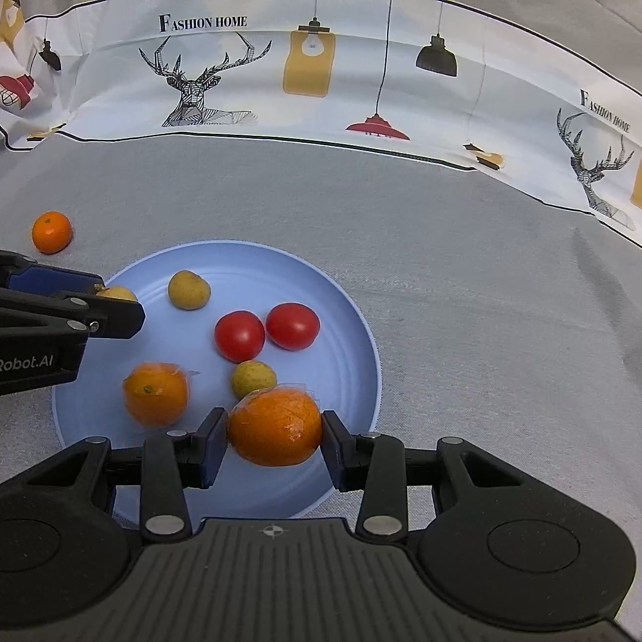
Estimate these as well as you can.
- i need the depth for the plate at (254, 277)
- 26.8 cm
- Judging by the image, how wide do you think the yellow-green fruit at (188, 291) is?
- 3.1 cm
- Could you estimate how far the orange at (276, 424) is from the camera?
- 13.3 cm
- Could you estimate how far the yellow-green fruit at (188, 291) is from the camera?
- 24.7 cm
